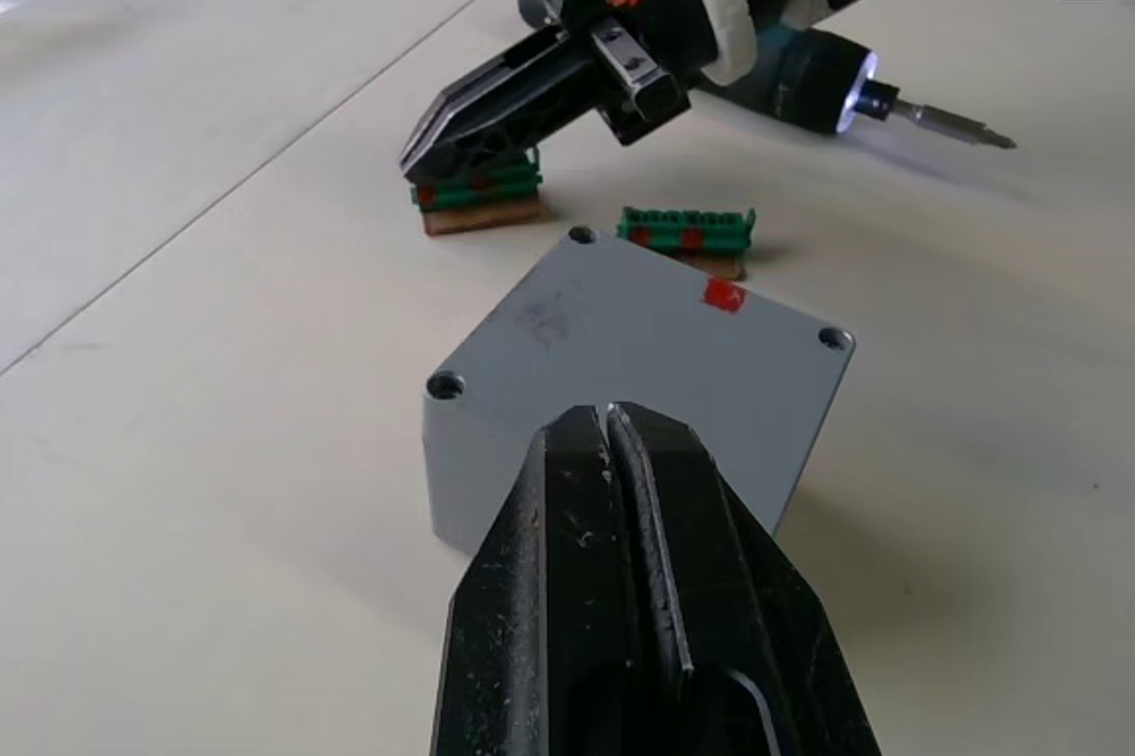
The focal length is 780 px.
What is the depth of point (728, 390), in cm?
17.0
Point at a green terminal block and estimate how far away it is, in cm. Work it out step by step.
Location: (669, 231)
Endpoints: (618, 229), (752, 231)
Apparent span = √((752 - 618)² + (231 - 229)²) = 134 px
Real span ≈ 4.8 cm
Depth = focal length × real span / apparent span = 780 × 4.8 / 134 = 27.9 cm
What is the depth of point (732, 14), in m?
0.243
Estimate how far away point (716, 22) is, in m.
0.245
